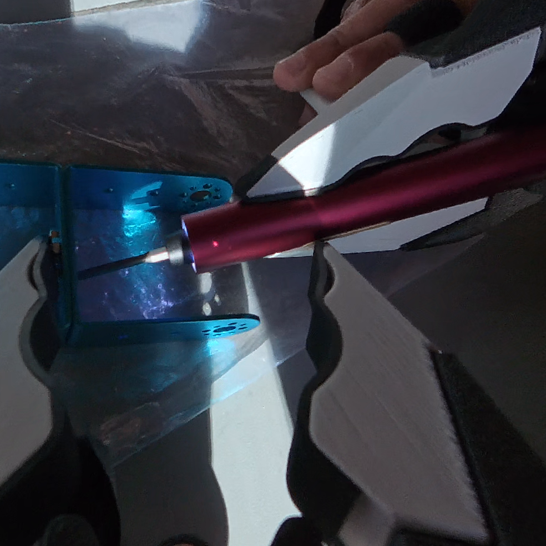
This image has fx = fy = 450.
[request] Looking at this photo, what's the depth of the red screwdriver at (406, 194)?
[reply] 157 mm.
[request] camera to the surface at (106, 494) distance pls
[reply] 126 mm.
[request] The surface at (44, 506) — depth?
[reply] 63 mm.
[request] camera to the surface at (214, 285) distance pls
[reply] 173 mm.
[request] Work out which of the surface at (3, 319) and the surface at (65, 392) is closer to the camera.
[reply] The surface at (3, 319).
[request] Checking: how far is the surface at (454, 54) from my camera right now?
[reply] 143 mm.
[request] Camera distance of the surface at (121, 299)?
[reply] 151 mm.
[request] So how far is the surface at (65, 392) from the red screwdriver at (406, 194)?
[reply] 127 mm.
